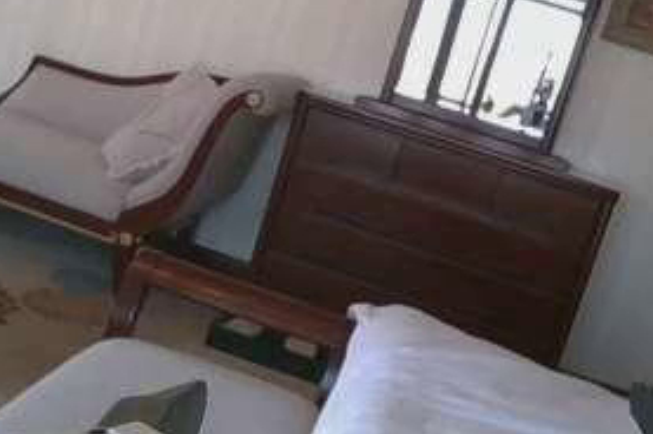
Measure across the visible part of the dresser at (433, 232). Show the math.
True span ≈ 113.7 cm
Edge pixels: (277, 180), (585, 283)
Span in pixels = √((585 − 277)² + (283 − 180)²) = 325 px
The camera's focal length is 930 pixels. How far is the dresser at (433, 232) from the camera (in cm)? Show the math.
Distance from the camera = focal length × true span ÷ span in pixels = 930 × 113.7 ÷ 325 = 325.4 cm
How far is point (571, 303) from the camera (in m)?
3.240
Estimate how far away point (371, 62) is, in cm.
370.4
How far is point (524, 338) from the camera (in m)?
3.274
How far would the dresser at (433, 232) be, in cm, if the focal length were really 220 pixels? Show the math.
Distance from the camera = focal length × true span ÷ span in pixels = 220 × 113.7 ÷ 325 = 77.0 cm
